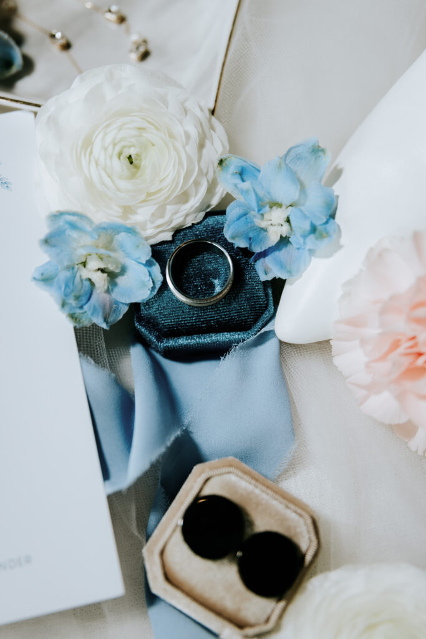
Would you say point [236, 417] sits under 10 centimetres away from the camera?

Nope

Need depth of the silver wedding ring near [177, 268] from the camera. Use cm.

20.2 centimetres

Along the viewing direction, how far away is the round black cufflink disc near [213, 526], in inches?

6.8 inches

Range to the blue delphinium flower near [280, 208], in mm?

181 millimetres

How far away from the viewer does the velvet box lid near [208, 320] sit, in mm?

195 millimetres

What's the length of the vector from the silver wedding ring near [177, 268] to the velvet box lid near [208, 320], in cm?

2.1 centimetres

